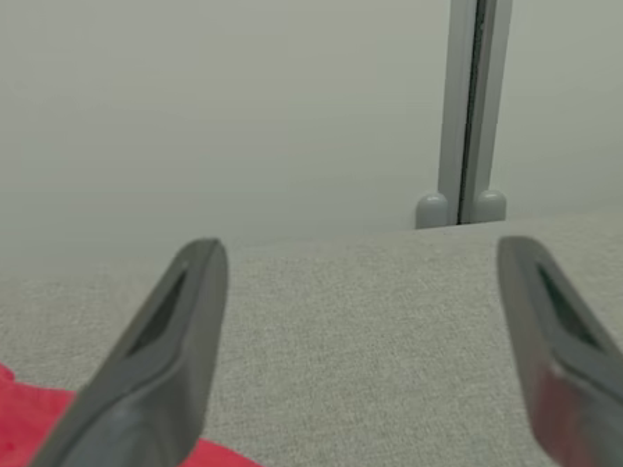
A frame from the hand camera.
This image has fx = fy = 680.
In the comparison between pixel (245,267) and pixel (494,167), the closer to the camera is pixel (245,267).
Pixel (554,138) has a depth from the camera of 31.0 inches.
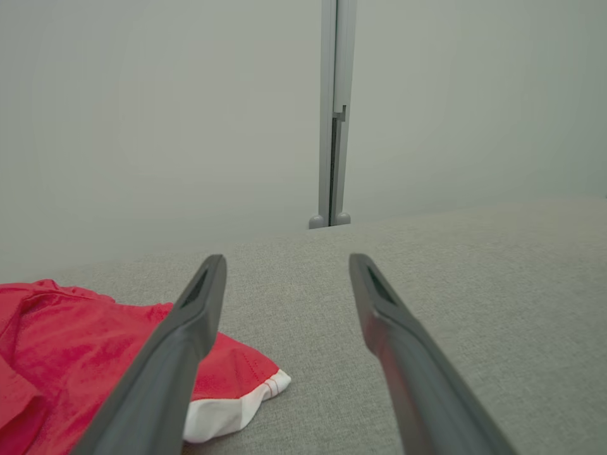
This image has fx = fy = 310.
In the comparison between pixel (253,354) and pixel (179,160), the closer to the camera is pixel (253,354).
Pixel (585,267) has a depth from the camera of 13.7 inches.
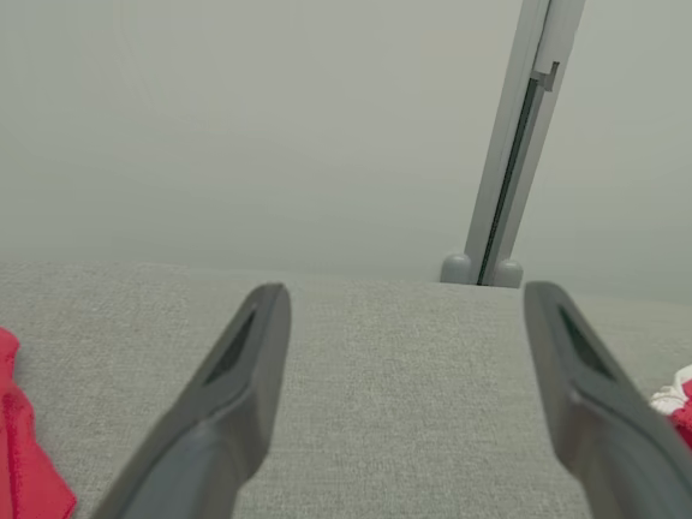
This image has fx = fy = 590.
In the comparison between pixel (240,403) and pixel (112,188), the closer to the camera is pixel (240,403).
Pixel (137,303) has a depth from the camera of 14.9 inches.
